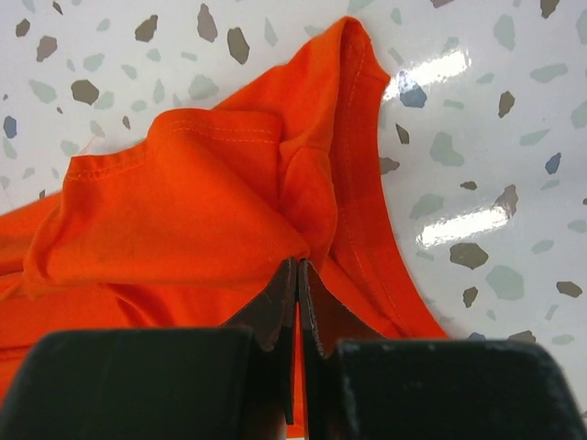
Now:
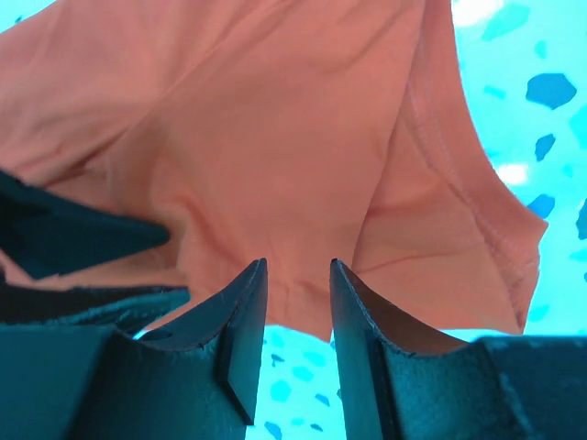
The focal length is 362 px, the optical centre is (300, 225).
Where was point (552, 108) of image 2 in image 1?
[472, 268]
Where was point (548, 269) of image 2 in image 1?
hidden
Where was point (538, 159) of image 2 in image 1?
[467, 306]
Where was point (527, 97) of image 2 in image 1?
[451, 260]
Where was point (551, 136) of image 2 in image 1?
[474, 288]
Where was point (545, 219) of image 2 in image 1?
hidden
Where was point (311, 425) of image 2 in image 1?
out of view
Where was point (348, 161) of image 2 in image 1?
hidden
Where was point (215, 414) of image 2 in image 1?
on the gripper
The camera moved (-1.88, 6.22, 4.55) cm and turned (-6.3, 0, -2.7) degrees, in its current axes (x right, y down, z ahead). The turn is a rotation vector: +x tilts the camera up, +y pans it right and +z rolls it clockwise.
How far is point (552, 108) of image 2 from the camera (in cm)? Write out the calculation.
In image 1: (472, 268)
Lens distortion: small
With the camera's turn undone = (472, 268) rotated by (6.3, 0, 2.7) degrees = (469, 236)
Disparity in y = 236 - 108 = 128 px
Pixels from centre = 236 - 225 = 11 px
Depth = (focal length * move down - pixels from centre * move ahead) / disparity = (362 * 6.22 - 11 * 4.55) / 128 = (2251.64 - 50.05) / 128 = 2201.59 / 128 = 17.2 cm
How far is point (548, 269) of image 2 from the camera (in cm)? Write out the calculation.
In image 1: hidden, so can't triangulate
Depth by eye: about 19.4 cm
